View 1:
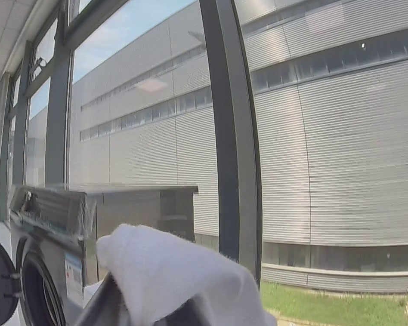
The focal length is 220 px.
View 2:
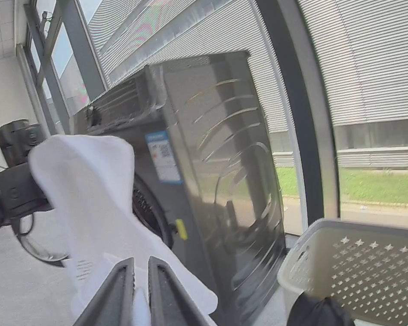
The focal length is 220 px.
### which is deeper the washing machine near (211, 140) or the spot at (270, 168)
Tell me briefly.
The farther one is the spot at (270, 168).

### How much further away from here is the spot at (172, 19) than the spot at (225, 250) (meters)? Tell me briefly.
About 0.375 m.

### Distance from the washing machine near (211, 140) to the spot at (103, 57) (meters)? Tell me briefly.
Straight line: 1.487 m.

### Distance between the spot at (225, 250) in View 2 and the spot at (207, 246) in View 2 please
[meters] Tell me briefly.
I get 0.071 m.

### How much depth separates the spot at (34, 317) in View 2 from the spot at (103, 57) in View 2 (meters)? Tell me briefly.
The gap is 0.710 m.

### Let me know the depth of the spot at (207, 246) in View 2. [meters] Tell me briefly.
Approximately 0.506 m.

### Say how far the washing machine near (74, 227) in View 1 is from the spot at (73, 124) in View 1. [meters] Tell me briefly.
I'd say 1.425 m.

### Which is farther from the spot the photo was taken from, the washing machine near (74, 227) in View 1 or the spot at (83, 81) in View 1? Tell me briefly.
That's the spot at (83, 81) in View 1.

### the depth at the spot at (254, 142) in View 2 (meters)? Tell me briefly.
Around 0.636 m.

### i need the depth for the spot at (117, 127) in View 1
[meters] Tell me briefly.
Close to 1.172 m.

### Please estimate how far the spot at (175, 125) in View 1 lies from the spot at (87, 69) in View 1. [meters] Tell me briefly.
approx 1.022 m

